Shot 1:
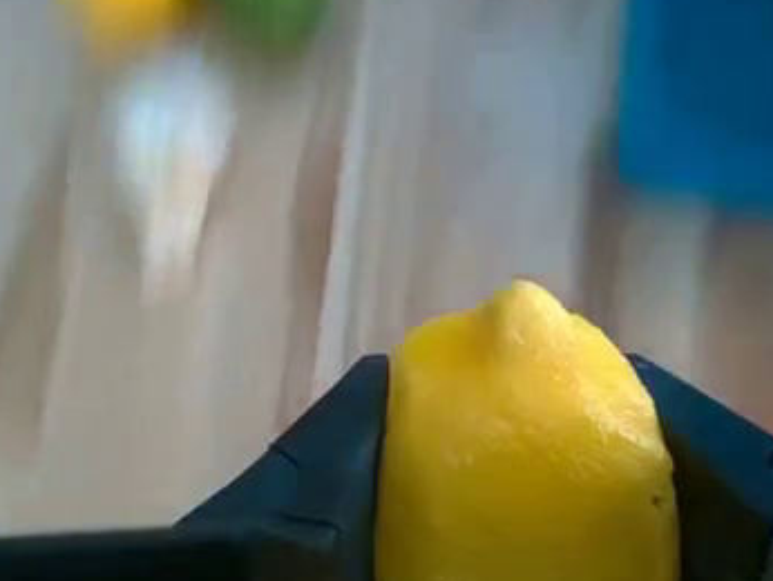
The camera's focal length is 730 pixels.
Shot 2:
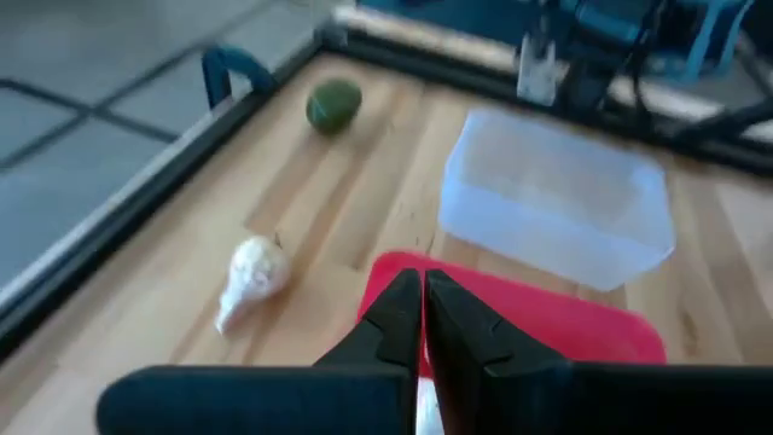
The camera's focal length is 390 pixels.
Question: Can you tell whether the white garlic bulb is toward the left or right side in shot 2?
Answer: left

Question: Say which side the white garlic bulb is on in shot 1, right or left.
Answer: left

